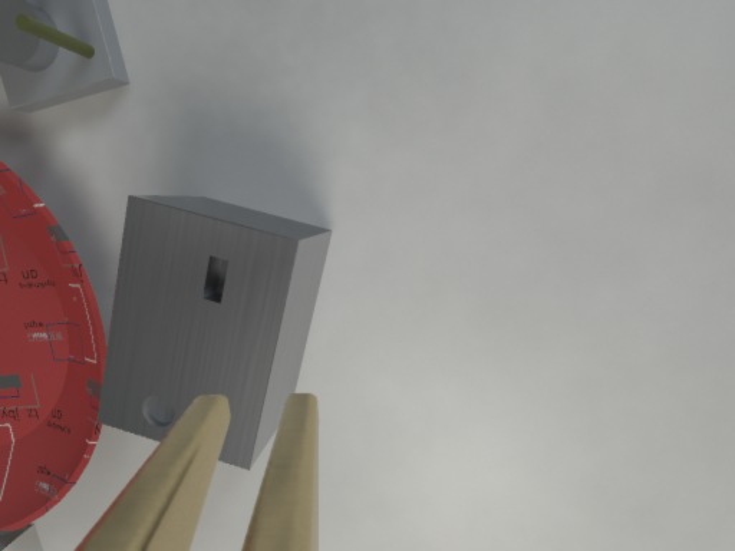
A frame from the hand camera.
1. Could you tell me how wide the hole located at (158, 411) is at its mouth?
0.6 inches.
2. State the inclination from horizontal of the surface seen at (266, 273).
0°.
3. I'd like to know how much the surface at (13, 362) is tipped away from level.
0°.
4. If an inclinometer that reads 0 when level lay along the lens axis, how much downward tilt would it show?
78°.
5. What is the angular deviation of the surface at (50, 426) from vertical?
61°.
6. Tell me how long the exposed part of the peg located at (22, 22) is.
1.4 inches.
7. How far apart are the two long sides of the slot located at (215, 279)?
0.3 inches.
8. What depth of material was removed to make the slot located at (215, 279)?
0.5 inches.
